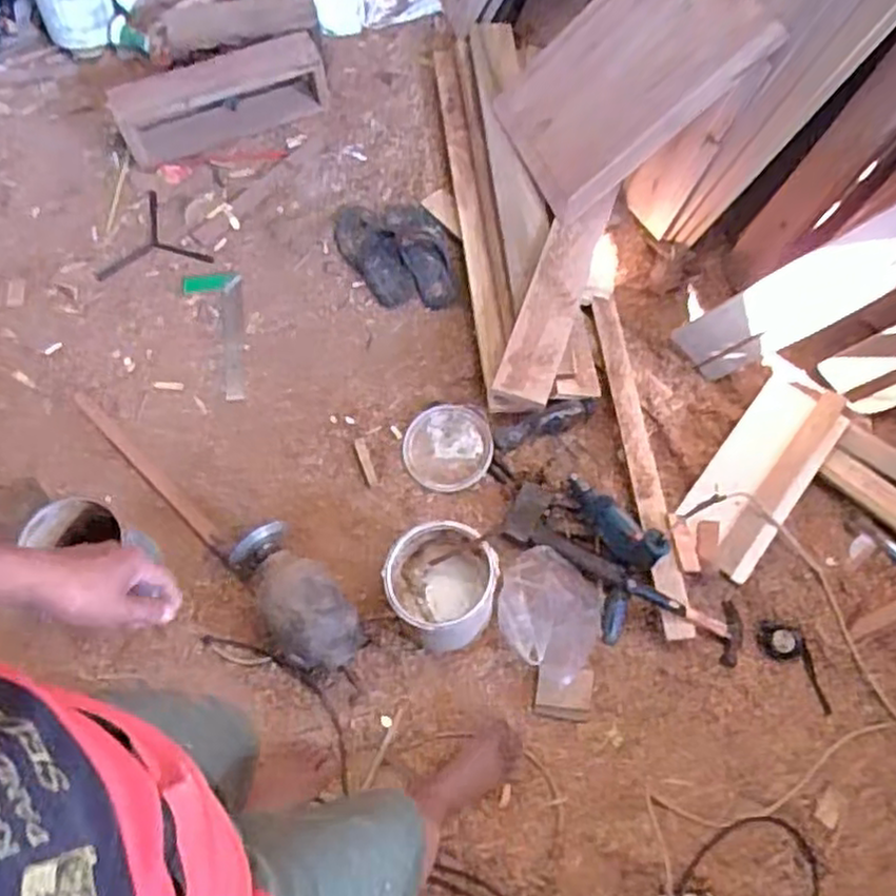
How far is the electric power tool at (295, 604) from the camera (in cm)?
129.2
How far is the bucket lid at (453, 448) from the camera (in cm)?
149.2
